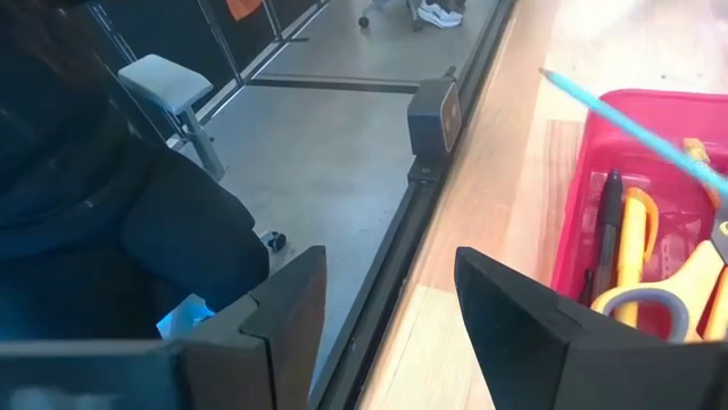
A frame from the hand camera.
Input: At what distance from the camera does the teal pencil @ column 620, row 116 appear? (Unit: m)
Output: 0.25 meters
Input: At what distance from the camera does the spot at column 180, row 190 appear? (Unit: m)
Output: 0.60 meters
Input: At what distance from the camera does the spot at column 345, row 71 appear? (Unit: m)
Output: 2.28 meters
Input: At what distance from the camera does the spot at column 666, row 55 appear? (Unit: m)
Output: 0.34 meters
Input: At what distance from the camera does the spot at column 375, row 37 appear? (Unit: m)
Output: 2.54 meters
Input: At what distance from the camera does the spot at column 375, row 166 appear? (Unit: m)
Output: 1.59 meters
